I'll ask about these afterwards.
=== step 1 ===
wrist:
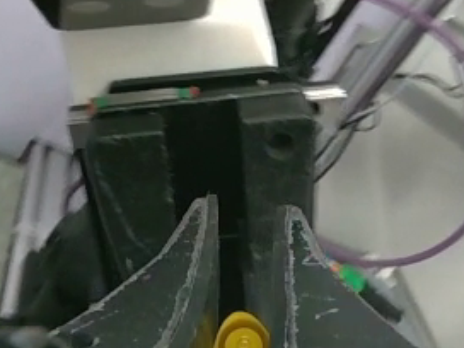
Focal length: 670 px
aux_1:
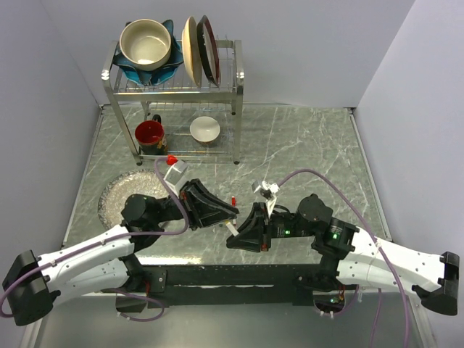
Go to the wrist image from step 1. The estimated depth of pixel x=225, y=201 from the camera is 19.7 cm.
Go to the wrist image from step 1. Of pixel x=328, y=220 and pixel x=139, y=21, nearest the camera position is pixel x=139, y=21.
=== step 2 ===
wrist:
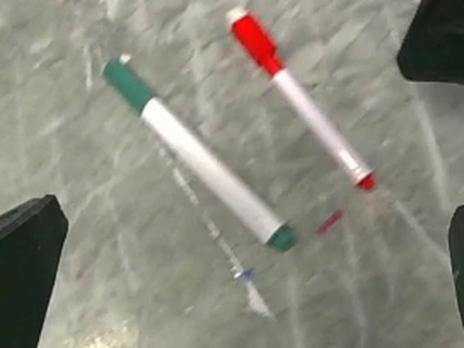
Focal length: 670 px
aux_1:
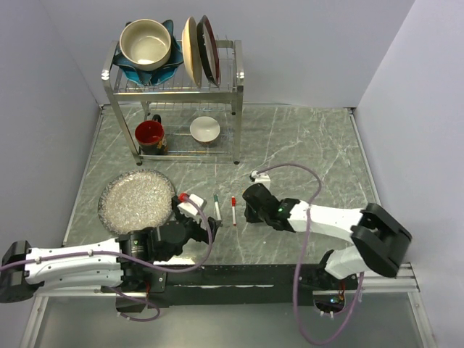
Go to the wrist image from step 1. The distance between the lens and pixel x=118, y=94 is 18.8 cm.
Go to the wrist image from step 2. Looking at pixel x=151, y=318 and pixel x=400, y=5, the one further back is pixel x=400, y=5.
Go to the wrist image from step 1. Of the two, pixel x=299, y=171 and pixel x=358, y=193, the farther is pixel x=358, y=193.
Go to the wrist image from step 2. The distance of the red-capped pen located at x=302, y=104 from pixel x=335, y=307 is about 9.7 cm.
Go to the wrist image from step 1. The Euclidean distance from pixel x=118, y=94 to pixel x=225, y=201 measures 4.3 cm.
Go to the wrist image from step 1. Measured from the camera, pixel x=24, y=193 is 70.4 cm away.
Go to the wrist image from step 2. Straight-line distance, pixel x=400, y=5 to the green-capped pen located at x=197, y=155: 13.9 cm.
